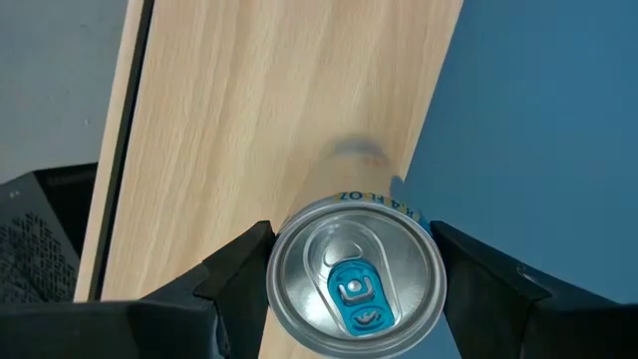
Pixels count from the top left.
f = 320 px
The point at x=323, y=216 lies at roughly 3.5 in from the camera.
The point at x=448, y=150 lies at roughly 10.0 in from the camera.
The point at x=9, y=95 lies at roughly 40.6 in from the camera.
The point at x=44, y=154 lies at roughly 41.6 in from the camera.
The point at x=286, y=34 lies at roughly 8.2 in from the camera.
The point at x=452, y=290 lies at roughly 3.4 in from the camera.
